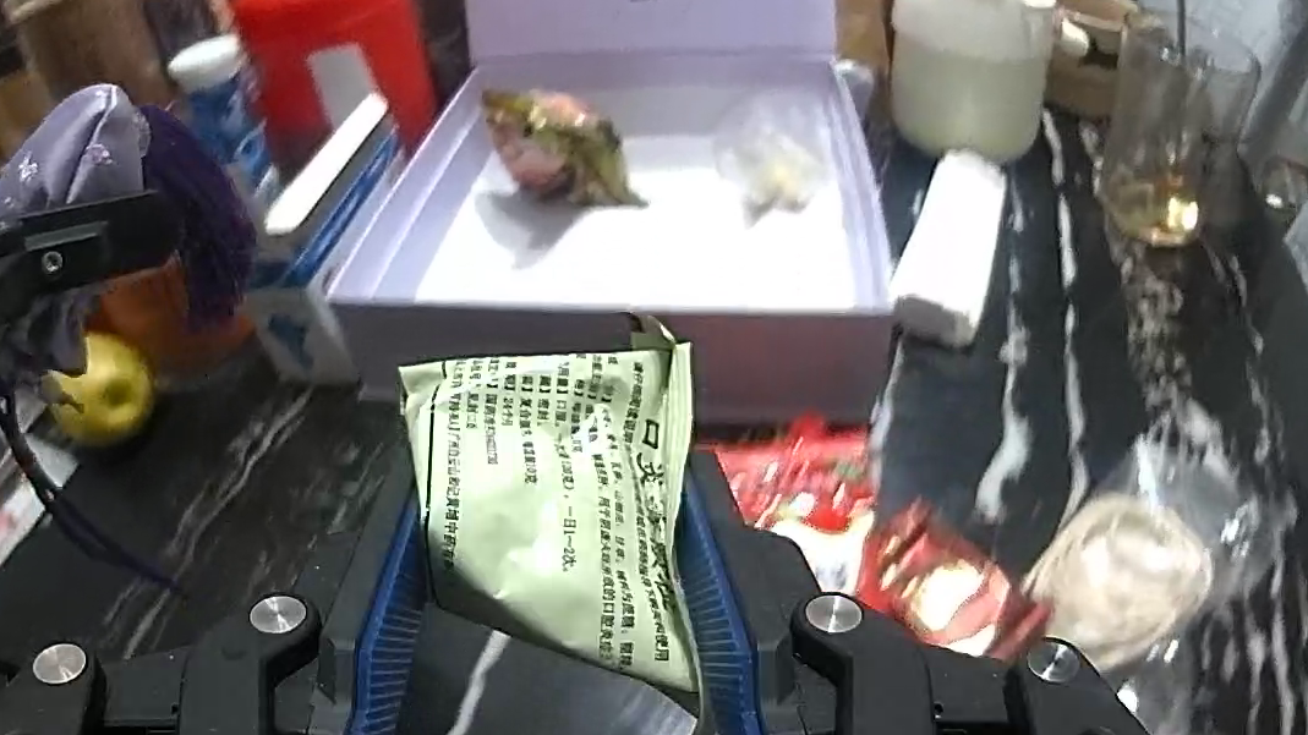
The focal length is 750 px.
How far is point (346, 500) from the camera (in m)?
0.285
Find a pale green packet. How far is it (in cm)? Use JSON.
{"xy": [561, 488], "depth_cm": 11.0}
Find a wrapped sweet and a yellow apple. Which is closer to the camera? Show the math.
Wrapped sweet: at (561, 152), depth ~ 38.7 cm
Yellow apple: at (108, 396), depth ~ 30.1 cm
Compare the depths: 30.1 < 38.7
Closer: yellow apple
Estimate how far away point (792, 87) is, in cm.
42.0
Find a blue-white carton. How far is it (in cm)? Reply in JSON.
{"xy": [305, 333], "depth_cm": 32.0}
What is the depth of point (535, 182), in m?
0.405
